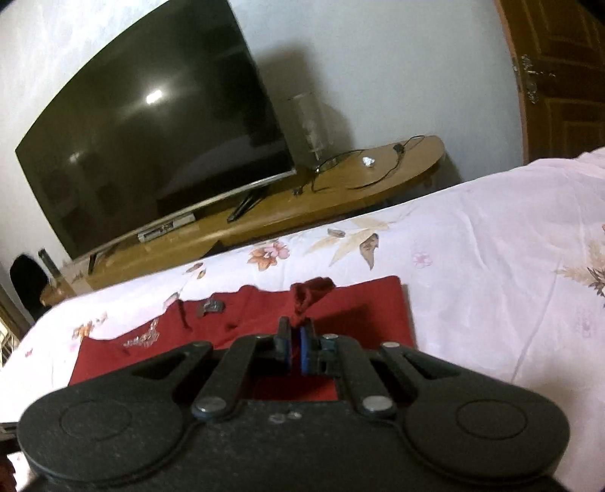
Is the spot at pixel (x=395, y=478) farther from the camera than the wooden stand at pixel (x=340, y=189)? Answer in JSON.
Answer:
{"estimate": false}
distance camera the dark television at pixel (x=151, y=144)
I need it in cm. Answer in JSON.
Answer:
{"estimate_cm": 77.0}
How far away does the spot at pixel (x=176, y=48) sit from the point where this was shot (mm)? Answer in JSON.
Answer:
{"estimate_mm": 600}
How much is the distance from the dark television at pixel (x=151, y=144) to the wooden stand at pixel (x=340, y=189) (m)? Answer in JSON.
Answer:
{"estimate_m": 0.608}
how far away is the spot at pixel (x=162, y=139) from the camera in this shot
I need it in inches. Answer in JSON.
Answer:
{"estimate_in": 30.1}
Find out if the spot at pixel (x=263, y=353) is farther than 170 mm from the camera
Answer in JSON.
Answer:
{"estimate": false}
